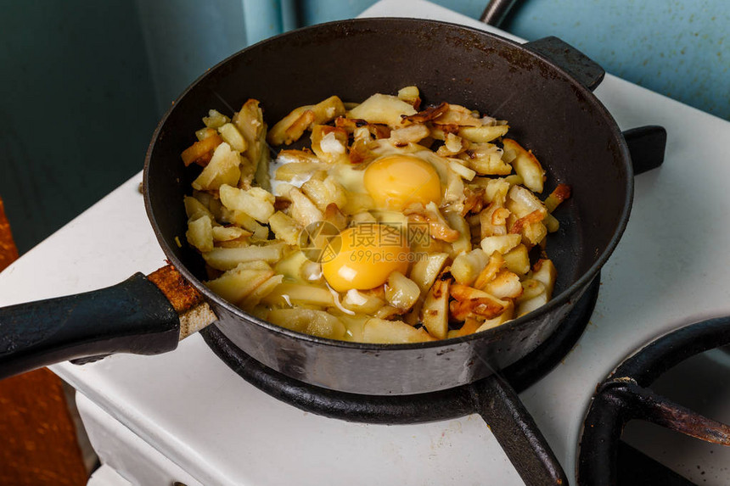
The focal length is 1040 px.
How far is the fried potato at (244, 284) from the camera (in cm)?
52.8
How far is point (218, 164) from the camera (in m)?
0.586
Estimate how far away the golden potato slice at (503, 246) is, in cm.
56.1
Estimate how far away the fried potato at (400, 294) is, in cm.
54.0
